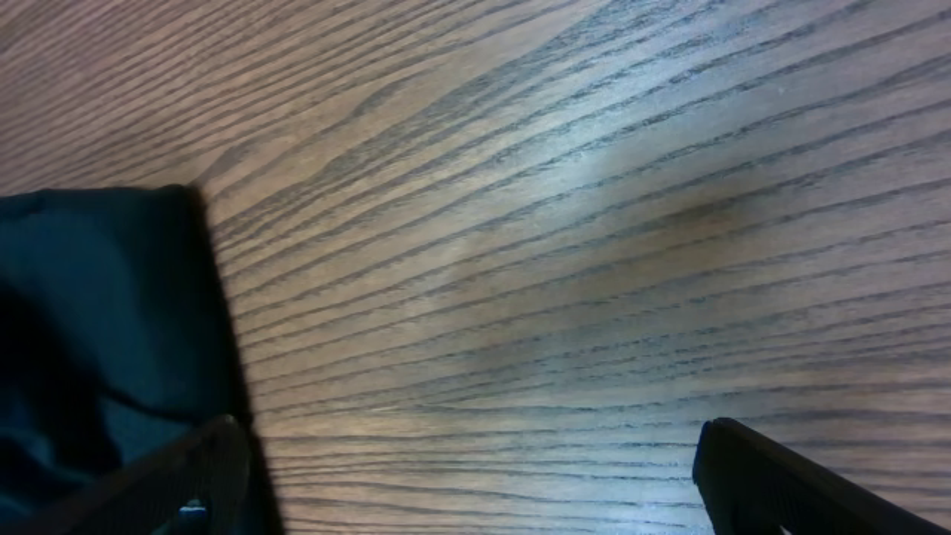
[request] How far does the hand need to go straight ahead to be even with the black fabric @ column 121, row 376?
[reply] 3.5 in.
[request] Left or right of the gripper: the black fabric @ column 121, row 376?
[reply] Left.
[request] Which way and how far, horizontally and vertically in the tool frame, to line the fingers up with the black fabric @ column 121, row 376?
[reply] Left by 5.8 in, down by 2.1 in.
